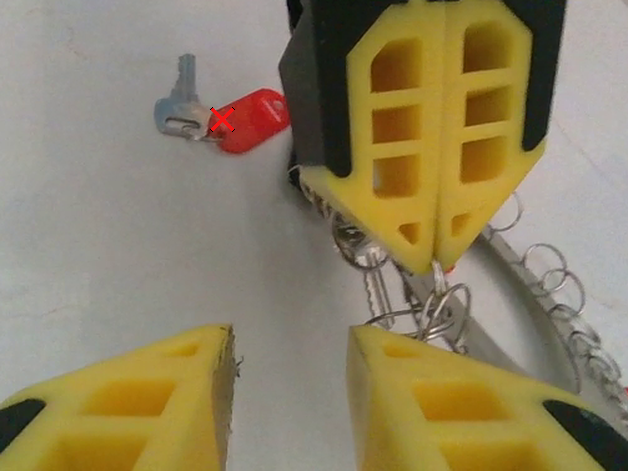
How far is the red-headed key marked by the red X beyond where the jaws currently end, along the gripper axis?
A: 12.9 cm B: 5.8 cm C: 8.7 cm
A
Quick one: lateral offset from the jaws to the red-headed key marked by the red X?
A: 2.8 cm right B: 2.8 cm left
B
